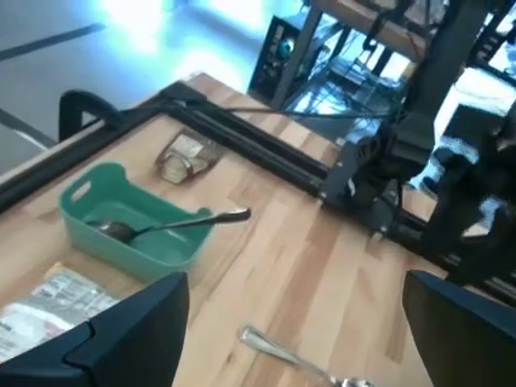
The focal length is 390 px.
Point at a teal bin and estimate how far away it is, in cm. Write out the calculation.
Pixel: (102, 198)
Endpoints: (65, 190), (196, 255)
Size in the image = √((196 - 65)² + (255 - 190)²) = 146 px
Physical size ≈ 16.3 cm
Depth = focal length × physical size / size in the image = 390 × 16.3 / 146 = 43.5 cm
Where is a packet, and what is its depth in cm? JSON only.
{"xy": [67, 300], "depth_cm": 35.2}
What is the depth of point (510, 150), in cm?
28.0
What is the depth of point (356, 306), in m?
0.521
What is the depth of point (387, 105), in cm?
255.7
